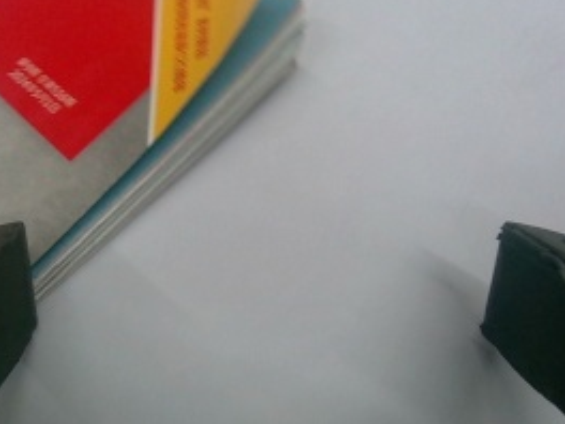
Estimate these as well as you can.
How far is pixel 369,232 from pixel 294,22 in m? Roughly is fine.
0.06

How far is pixel 221,183 from pixel 157,341 in m? Roughly is fine.
0.04

How far is pixel 491,144 from pixel 296,144 in m? Roughly is fine.
0.05

How far back from the lens is pixel 221,183 in m? Roughly is fine.
0.11

What's the distance from my viewpoint to pixel 294,22 in m? Roughly is fine.
0.13

Depth estimate for pixel 157,341, please. Give it in m. Roughly is fine.
0.10

whats closer to the camera pixel 491,144 or pixel 307,253
pixel 307,253

